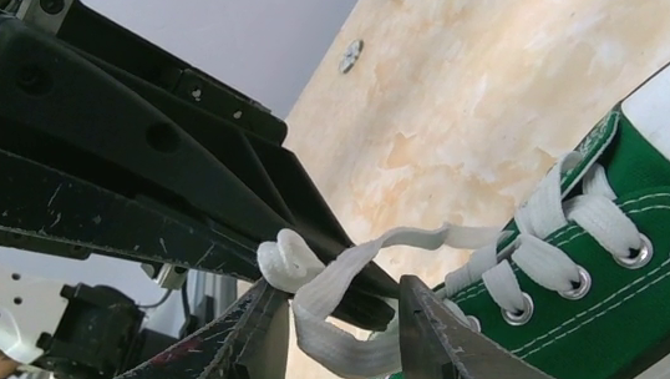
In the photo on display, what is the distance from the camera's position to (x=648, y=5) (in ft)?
0.773

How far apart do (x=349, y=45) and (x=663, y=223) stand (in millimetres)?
508

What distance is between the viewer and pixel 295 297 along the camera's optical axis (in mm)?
135

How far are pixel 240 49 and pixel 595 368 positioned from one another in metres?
0.645

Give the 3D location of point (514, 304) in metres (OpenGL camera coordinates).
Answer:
(0.052, -0.033, -0.151)

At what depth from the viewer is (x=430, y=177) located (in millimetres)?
333

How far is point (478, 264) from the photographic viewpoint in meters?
0.169

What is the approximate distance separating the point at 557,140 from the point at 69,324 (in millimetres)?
434

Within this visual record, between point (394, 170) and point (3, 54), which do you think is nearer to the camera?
point (3, 54)

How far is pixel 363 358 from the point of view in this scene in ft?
0.442

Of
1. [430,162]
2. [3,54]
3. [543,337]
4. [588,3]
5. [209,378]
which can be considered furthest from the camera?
[430,162]

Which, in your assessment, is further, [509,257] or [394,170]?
[394,170]

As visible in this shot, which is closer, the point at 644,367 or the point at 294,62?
the point at 644,367

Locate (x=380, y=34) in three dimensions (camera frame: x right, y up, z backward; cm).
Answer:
(4.5, 15.0, -52.9)

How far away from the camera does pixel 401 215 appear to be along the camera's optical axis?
0.343 metres

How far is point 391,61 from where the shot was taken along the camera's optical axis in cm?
47.1

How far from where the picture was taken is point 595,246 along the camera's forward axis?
141 millimetres

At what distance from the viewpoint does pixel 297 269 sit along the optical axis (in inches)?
5.50

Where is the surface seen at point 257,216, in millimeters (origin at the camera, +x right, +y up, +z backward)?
(-21, -8, -151)

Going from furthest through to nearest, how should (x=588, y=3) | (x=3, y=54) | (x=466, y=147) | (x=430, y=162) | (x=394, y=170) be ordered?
(x=394, y=170) → (x=430, y=162) → (x=466, y=147) → (x=588, y=3) → (x=3, y=54)

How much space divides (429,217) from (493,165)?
52 millimetres

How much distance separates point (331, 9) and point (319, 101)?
16.6 centimetres

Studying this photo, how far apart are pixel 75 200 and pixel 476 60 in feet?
0.896
